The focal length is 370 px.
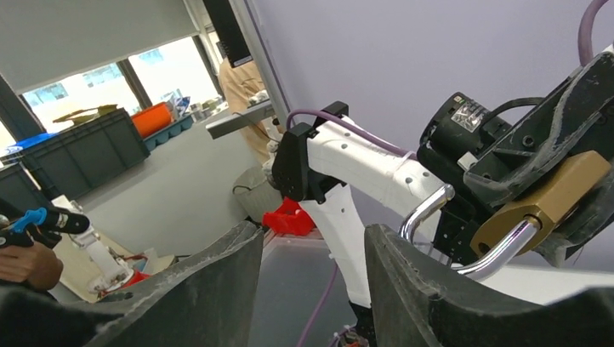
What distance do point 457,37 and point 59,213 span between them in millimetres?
893

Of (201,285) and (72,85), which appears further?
(72,85)

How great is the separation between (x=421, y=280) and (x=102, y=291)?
113.0 cm

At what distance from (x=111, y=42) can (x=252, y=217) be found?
1602 millimetres

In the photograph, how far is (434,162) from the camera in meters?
0.311

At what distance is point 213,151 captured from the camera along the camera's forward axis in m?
2.904

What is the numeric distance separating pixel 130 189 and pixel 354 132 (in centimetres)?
225.2

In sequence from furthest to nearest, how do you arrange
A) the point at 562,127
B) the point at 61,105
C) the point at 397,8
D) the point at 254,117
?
the point at 61,105 → the point at 254,117 → the point at 397,8 → the point at 562,127

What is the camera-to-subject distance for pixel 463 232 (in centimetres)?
31.6

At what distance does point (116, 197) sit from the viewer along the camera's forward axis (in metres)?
2.268

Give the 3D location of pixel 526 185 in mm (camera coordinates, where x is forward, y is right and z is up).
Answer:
(139, 85, -5)

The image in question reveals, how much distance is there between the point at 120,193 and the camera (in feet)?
7.514

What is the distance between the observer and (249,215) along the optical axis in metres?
3.011

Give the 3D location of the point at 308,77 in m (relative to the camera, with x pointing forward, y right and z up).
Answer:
(0.777, 0.004, 0.201)

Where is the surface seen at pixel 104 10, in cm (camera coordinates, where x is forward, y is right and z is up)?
(254.6, -137.9, 110.8)

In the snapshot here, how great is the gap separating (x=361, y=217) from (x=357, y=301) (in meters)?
0.366

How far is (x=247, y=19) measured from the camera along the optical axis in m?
0.753

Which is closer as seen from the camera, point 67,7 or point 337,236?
point 337,236

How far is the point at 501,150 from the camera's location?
203 mm

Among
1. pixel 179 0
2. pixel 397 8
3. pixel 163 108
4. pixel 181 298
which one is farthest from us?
pixel 179 0

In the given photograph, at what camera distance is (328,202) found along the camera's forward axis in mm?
499

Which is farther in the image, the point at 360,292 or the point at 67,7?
the point at 67,7

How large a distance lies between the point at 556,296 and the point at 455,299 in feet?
2.300
